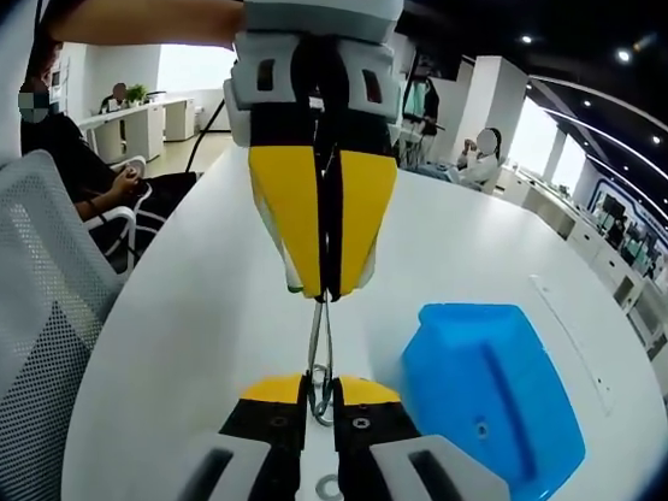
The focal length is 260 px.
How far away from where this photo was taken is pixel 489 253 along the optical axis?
38.2cm

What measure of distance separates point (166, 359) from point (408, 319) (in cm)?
20.8

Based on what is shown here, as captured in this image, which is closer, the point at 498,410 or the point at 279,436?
the point at 279,436

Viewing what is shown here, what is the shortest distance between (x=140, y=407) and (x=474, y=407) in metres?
0.246

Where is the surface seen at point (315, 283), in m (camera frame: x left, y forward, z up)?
(0.005, 0.071, -0.009)

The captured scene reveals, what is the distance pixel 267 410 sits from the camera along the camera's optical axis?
0.233 ft

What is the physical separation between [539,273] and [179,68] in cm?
488.7

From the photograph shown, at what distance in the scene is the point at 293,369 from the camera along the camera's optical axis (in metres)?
0.163

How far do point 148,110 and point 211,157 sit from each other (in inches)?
40.99

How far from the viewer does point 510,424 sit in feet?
0.451

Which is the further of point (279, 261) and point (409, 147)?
point (409, 147)

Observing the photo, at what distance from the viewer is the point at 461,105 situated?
11.368 feet

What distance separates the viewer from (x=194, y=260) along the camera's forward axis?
229mm

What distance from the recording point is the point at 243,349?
0.546ft

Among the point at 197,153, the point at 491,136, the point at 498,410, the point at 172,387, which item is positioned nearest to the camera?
the point at 172,387

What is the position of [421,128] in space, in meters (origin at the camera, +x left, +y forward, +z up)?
(-0.780, 1.969, 1.080)

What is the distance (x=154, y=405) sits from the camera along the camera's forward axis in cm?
11.0
